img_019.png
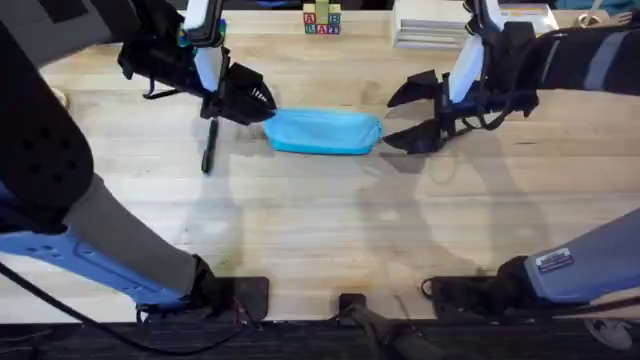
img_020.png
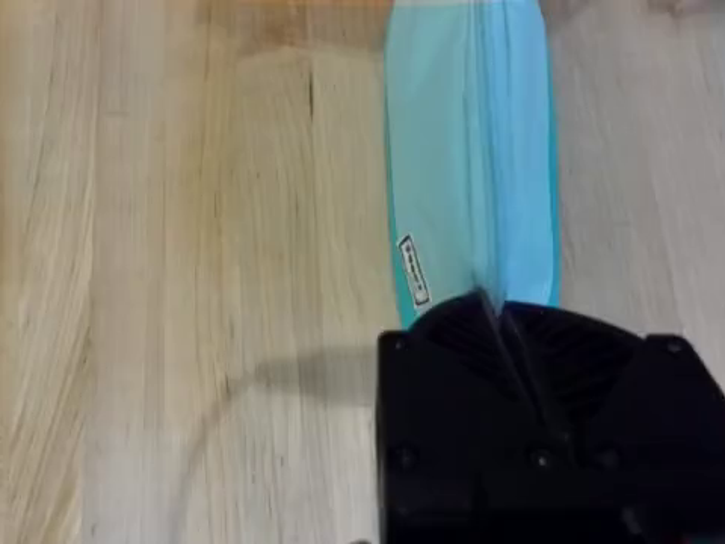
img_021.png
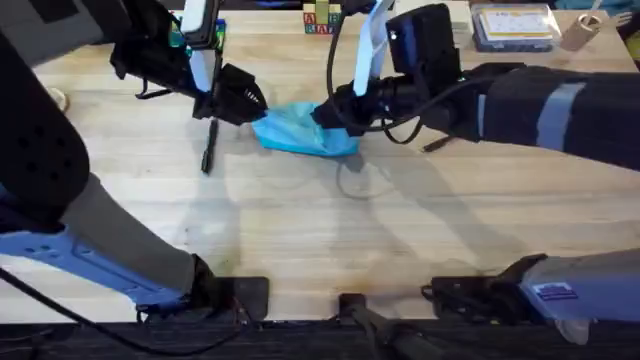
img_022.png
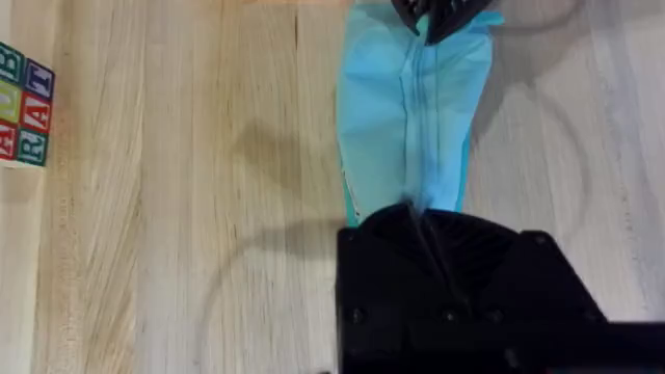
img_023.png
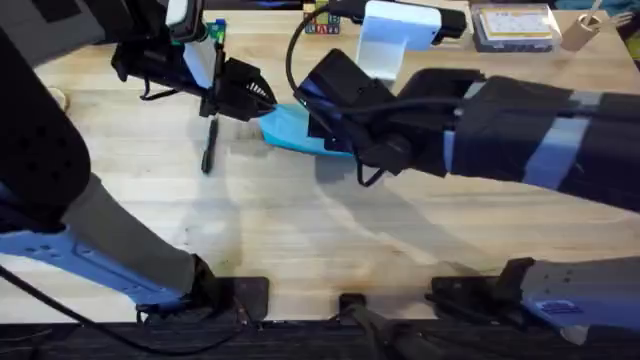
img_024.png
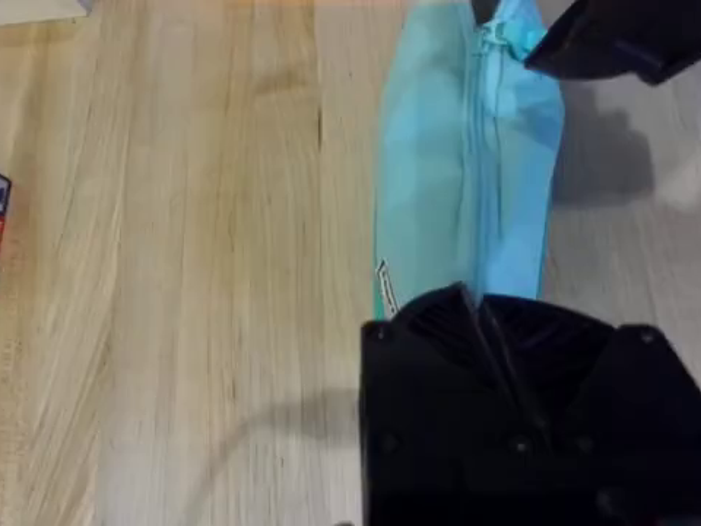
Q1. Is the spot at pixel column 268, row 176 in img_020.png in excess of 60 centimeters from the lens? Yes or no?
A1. No

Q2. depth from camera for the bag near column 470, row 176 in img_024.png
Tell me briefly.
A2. Somewhere near 23.8 centimeters.

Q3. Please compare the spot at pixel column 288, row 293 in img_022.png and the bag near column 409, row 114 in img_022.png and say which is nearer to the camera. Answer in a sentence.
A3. The bag near column 409, row 114 in img_022.png is in front.

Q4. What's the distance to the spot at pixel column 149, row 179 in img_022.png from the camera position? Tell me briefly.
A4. About 31.9 centimeters.

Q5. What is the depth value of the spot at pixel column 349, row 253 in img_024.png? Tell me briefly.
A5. Maybe 32.6 centimeters.

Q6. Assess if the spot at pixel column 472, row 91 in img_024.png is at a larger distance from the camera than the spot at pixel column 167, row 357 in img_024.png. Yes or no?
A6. No

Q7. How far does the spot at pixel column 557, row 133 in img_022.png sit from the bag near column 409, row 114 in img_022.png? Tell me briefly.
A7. roughly 14.0 centimeters

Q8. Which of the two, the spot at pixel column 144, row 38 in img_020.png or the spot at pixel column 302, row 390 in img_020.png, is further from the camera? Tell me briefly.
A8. Probably the spot at pixel column 144, row 38 in img_020.png.

